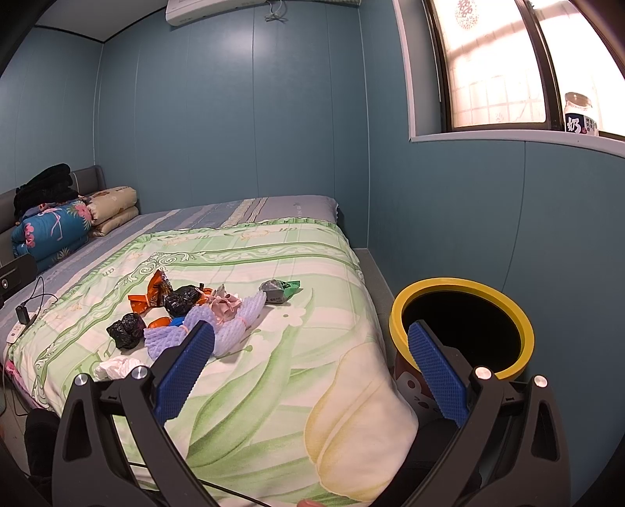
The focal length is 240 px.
Q: Say which is more distant from the camera: pixel (359, 97) or the bin at (461, 331).
A: pixel (359, 97)
Q: Figure out whether pixel (219, 224) or pixel (408, 243) is nearer the camera.
A: pixel (408, 243)
Q: In this photo, does pixel (391, 293) lie less than 3 meters from the point the shot was taken from?
A: yep
Q: the depth at pixel (170, 335)?
A: 0.30 meters
Q: Estimate depth: pixel (150, 225).
A: 1.40 meters
Q: From the camera, how far is pixel (283, 212)?
A: 1.29 meters
Q: Measure pixel (359, 97) to the bin at (461, 331), straight line.
A: 1.72 meters
